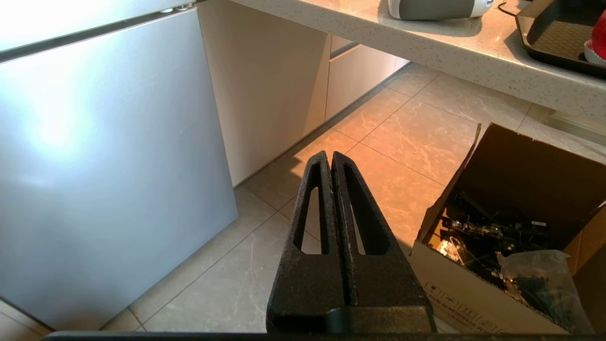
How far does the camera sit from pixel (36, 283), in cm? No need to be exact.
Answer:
Approx. 68 cm.
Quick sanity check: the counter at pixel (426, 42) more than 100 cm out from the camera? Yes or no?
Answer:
No.
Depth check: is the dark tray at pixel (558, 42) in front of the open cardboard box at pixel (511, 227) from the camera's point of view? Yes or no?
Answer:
Yes.
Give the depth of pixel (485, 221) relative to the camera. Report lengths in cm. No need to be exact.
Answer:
Approx. 106 cm.
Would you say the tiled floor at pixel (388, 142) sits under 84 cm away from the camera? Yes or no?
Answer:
No.
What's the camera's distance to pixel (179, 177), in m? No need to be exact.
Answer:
Approx. 0.86 m.
